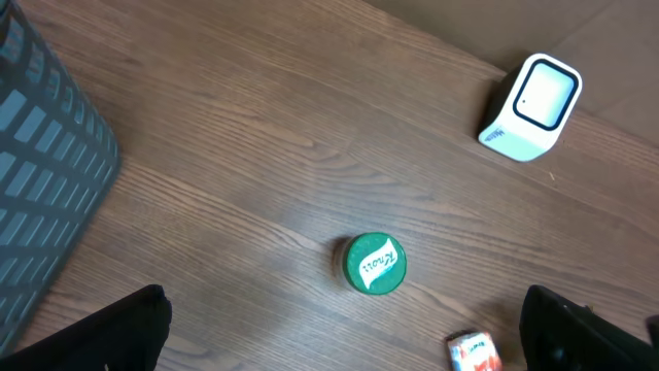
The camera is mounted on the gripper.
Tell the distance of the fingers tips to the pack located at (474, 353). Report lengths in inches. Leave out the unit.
15.7
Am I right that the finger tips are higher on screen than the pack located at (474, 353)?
yes
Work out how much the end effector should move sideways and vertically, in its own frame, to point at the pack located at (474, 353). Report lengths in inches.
right by 7.0 / down by 11.5
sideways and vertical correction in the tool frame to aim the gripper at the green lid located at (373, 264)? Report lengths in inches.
right by 1.8 / down by 6.0
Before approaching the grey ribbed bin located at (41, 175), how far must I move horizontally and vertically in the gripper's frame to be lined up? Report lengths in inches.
left by 8.7 / down by 1.3
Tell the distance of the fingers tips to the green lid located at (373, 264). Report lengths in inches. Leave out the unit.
10.2
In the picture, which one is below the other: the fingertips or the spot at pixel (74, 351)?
the spot at pixel (74, 351)
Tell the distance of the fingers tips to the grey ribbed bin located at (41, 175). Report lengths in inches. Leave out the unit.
10.9
